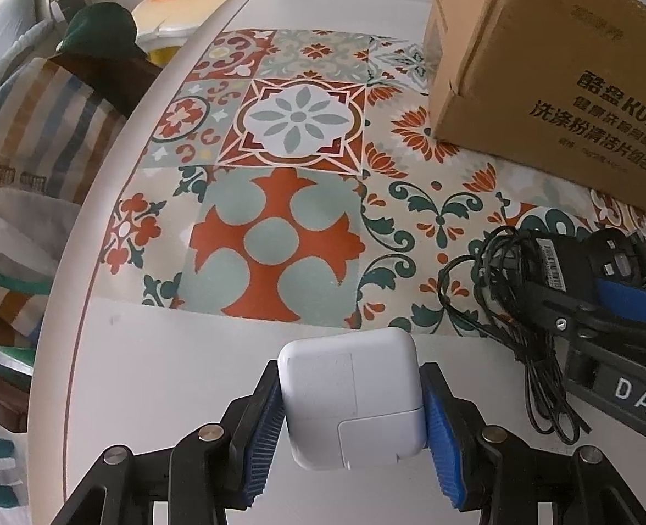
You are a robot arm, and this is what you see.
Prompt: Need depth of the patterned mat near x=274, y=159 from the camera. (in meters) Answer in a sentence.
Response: From the viewpoint of this photo, the patterned mat near x=274, y=159 is 0.201 meters away.

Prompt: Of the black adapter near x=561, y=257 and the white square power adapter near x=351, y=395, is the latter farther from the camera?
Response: Nope

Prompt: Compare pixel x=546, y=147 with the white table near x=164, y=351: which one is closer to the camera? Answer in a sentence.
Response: Of pixel x=546, y=147 and the white table near x=164, y=351, the camera is closer to the white table near x=164, y=351.

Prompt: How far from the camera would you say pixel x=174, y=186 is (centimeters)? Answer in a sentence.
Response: The camera sees pixel x=174, y=186 at a depth of 19.2 centimeters.

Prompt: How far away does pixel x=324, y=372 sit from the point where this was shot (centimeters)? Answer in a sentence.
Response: Pixel x=324, y=372 is at a depth of 9.7 centimeters.

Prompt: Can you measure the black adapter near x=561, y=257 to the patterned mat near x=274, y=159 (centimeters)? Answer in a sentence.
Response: A string stretched from the black adapter near x=561, y=257 to the patterned mat near x=274, y=159 would measure 17.4 centimeters.

